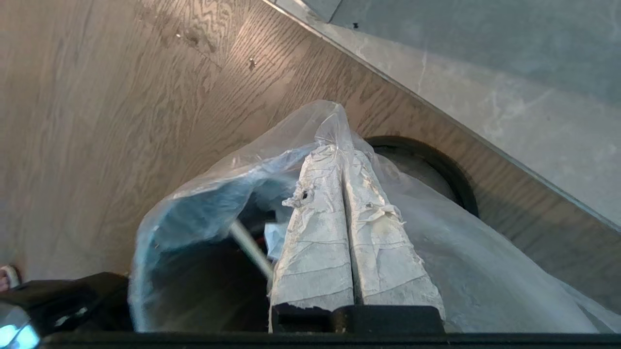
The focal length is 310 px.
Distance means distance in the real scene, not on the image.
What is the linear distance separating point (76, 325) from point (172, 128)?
354mm

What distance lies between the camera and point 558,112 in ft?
1.145

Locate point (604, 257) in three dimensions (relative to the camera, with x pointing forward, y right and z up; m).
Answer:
(0.338, 0.321, -0.092)

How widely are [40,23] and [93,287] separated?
686mm

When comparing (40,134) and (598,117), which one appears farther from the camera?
(40,134)

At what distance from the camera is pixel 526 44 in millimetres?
359

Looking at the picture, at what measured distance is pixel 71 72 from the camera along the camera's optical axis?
0.730 meters

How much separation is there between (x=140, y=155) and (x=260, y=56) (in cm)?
34.8

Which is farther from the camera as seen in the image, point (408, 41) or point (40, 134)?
point (40, 134)

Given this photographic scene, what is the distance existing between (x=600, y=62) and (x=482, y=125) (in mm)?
127

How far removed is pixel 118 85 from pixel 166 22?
0.602 ft

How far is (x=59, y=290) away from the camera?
464 millimetres

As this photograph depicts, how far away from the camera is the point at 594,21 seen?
0.332 metres

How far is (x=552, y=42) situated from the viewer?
0.348m

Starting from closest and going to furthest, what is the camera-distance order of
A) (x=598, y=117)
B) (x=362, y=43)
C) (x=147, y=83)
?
1. (x=598, y=117)
2. (x=362, y=43)
3. (x=147, y=83)

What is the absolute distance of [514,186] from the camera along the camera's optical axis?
0.369m

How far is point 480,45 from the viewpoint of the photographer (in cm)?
37.9

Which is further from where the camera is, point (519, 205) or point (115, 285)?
point (115, 285)

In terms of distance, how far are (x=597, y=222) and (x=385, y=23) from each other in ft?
1.134

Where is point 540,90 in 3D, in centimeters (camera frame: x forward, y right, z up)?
(35.5, 26.3, 9.6)

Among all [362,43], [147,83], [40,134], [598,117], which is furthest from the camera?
[40,134]

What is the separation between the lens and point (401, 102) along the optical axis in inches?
16.66

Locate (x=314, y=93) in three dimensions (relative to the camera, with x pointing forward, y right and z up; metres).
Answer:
(0.475, 0.004, 0.123)
